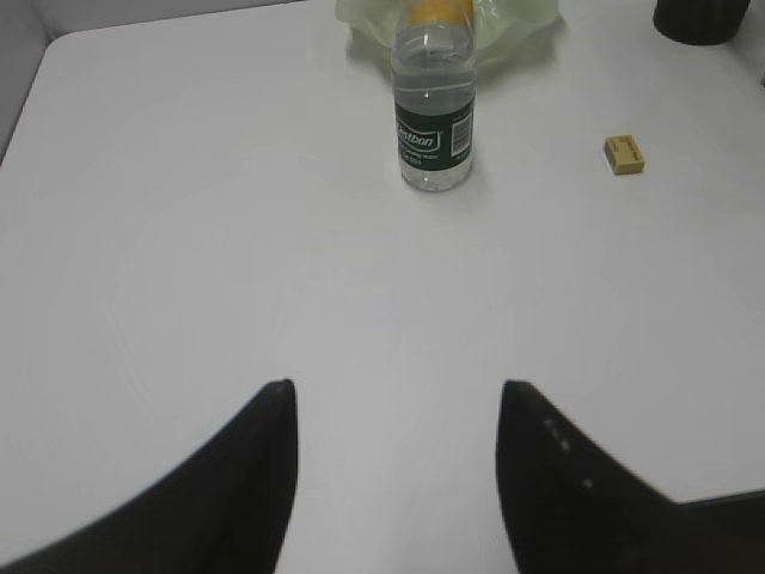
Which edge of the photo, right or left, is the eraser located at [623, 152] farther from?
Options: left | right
left
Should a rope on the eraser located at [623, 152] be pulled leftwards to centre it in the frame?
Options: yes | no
yes
